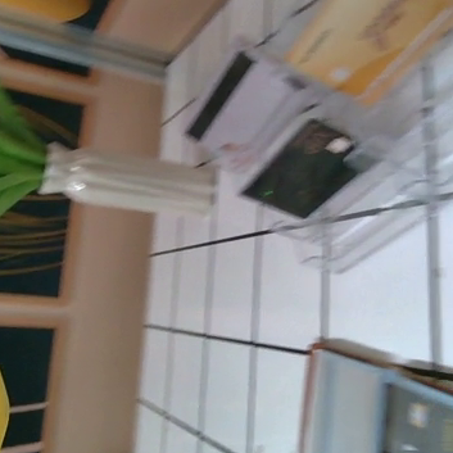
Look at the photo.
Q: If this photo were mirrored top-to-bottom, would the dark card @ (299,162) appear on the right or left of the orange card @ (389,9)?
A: left
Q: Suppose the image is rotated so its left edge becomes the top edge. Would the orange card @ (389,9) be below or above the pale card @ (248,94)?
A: below
